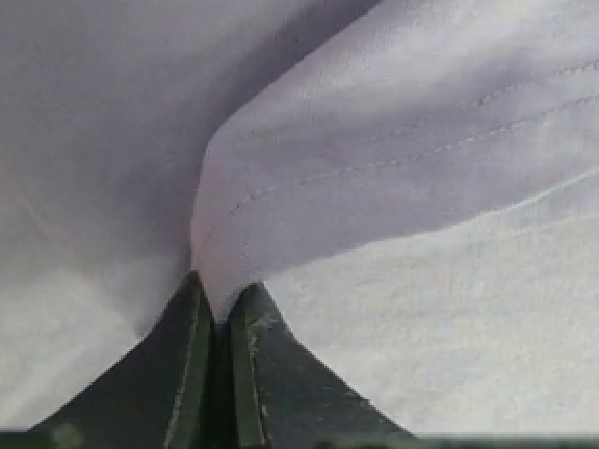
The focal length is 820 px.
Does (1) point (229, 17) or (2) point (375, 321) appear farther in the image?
(2) point (375, 321)

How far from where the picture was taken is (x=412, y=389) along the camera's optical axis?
7.84 inches

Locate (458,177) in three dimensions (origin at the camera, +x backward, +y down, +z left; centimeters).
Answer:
(-16.7, -1.0, -3.1)

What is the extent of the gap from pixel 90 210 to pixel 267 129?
39 millimetres

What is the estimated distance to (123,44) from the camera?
0.146 metres

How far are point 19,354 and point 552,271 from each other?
0.120 meters

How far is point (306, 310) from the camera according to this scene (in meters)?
0.182

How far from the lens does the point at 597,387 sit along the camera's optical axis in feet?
0.682

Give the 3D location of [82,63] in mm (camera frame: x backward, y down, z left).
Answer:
(-146, -30, 41)

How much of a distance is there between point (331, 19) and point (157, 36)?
0.033 meters

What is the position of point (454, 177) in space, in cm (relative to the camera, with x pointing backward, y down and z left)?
(-16.7, -1.0, -3.0)

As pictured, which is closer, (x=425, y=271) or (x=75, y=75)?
(x=75, y=75)

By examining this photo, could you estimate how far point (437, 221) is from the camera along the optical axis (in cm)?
16.9

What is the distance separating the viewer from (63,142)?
0.504 feet

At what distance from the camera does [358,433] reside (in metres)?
0.078

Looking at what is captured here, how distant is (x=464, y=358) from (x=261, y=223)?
66 millimetres

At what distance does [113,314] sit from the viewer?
0.579ft

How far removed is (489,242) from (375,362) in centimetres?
3.9

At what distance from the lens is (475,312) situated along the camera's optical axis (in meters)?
0.189
